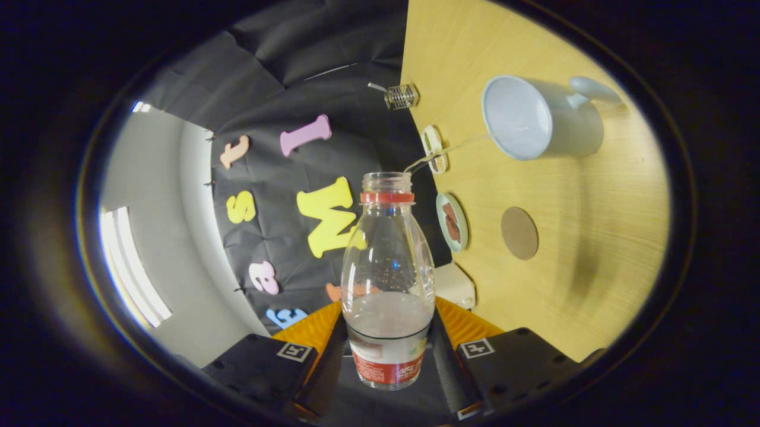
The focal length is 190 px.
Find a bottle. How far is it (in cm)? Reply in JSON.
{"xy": [386, 279], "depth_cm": 9.5}
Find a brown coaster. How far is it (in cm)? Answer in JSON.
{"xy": [518, 227], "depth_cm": 26.6}
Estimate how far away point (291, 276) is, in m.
0.906
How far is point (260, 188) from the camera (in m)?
0.859
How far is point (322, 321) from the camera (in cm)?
10.0
